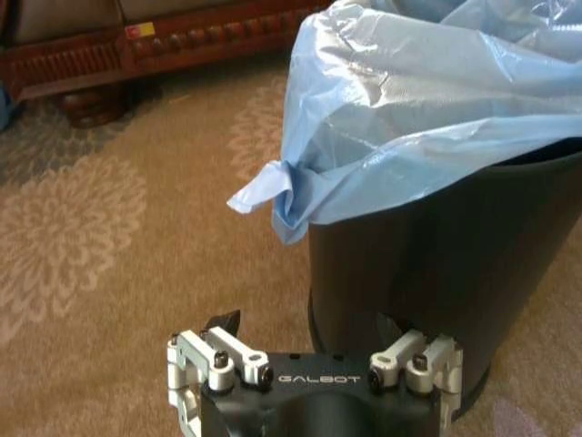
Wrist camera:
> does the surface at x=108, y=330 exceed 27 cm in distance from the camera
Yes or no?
yes
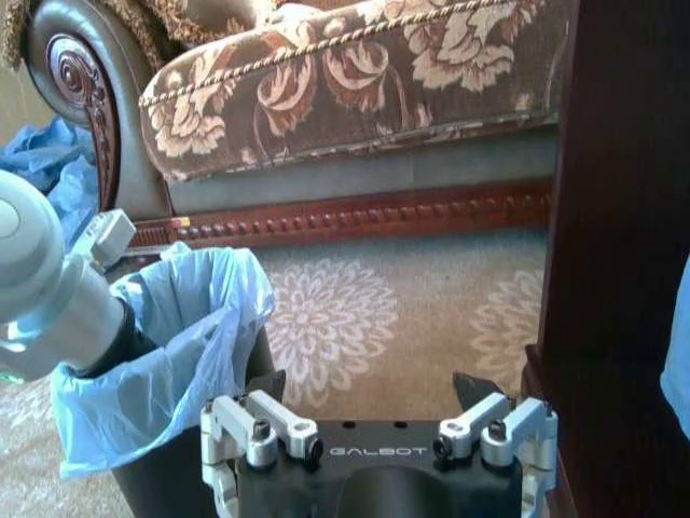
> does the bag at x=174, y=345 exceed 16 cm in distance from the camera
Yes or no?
yes
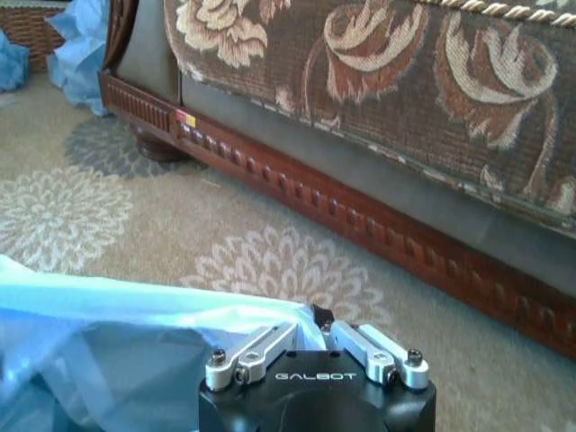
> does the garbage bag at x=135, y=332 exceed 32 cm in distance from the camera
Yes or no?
no
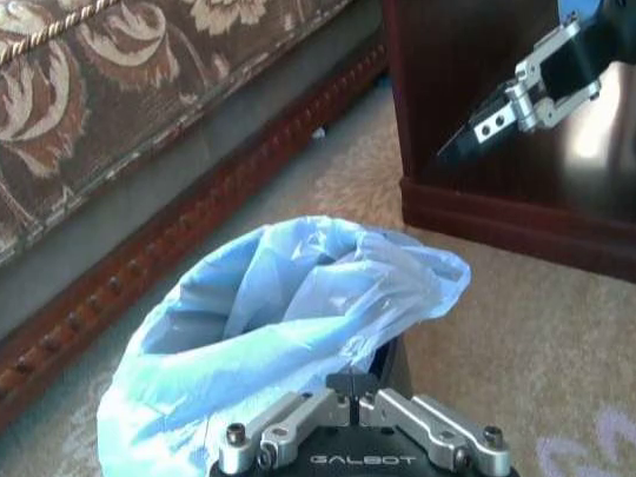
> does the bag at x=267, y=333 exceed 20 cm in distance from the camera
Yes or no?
yes
